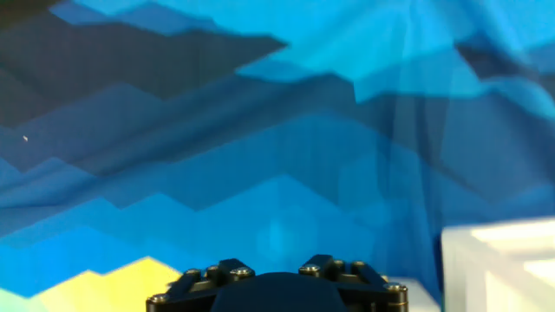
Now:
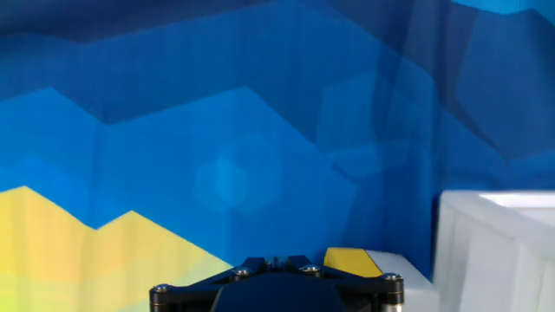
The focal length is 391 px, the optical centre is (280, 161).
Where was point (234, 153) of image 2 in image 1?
[287, 219]
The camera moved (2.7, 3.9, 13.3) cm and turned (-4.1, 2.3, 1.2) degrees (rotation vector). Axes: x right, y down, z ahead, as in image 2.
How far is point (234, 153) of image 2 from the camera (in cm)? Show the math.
Same point in image 1: (287, 219)
Lens distortion: small
Without the rotation = (287, 219) rotated by (4.1, -2.3, -1.2) degrees = (272, 191)
Parallax in x = 272 - 234 = 38 px
Pixels from centre = 272 - 280 = -8 px
Depth = (focal length × move right - pixels from centre × move ahead) / parallax = (391 × 2.7 - (-8) × 13.3) / 38 = (1055.7 - (-106.4)) / 38 = 1162.1 / 38 = 30.6 cm
